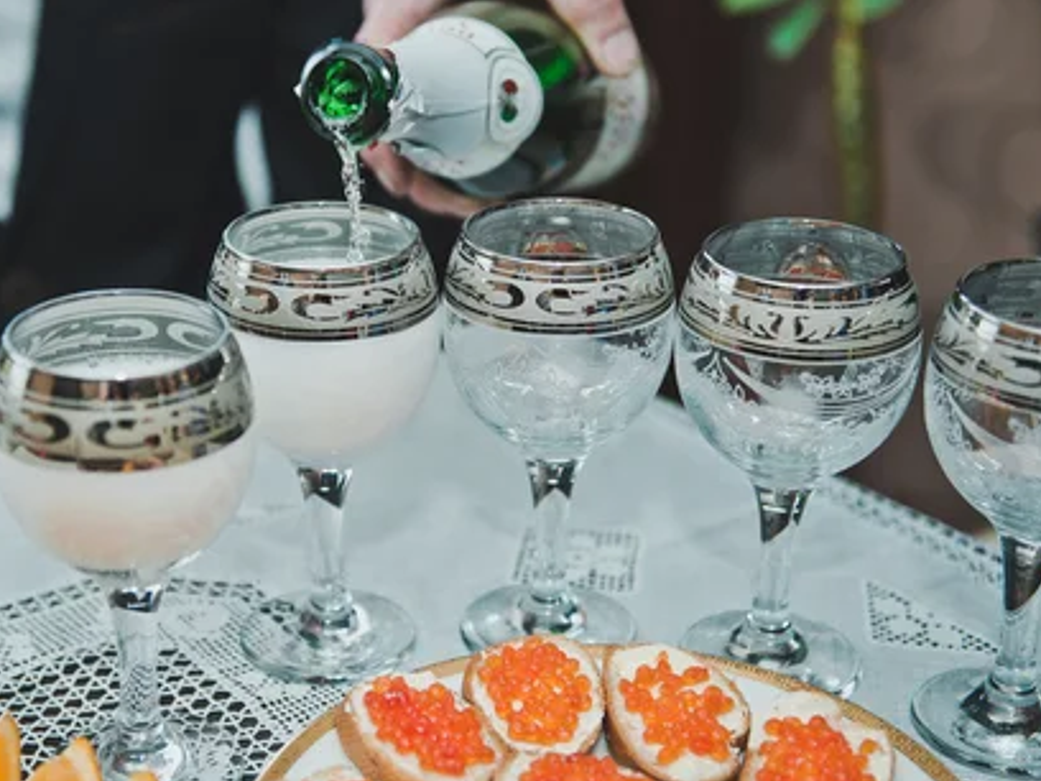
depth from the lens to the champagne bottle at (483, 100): 831 mm
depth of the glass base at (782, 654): 788 mm
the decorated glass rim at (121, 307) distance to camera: 701 mm
